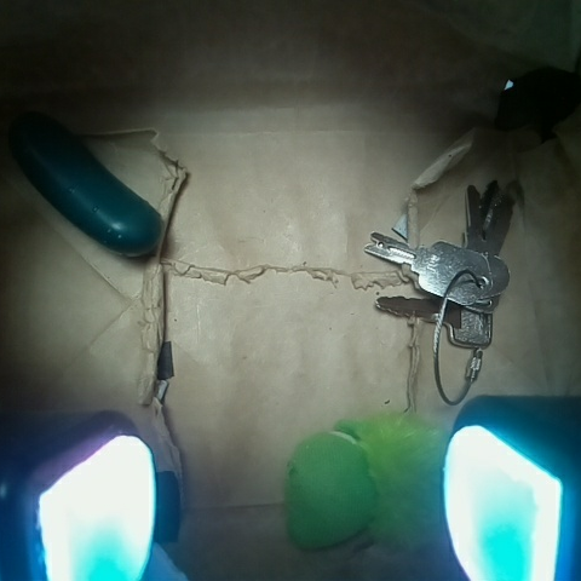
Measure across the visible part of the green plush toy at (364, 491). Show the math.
Actual size: about 3.5 cm
Endpoints: (363, 421), (366, 530)
Size in pixels = sqrt((366 - 363)^2 + (530 - 421)^2) = 109 px
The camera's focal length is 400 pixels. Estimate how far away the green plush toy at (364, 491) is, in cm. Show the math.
Distance = focal length * actual size / size in pixels = 400 * 3.5 / 109 = 12.8 cm
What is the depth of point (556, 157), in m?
0.15
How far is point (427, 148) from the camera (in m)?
0.18
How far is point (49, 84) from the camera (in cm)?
15.5
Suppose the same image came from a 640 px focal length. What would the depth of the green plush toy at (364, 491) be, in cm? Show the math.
Distance = focal length * actual size / size in pixels = 640 * 3.5 / 109 = 20.6 cm
